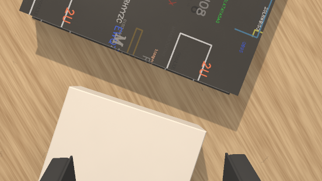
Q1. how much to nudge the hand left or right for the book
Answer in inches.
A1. 0.6 inches right.

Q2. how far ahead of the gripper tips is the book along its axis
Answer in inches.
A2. 5.6 inches.

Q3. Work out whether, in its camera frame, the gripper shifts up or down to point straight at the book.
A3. Up.

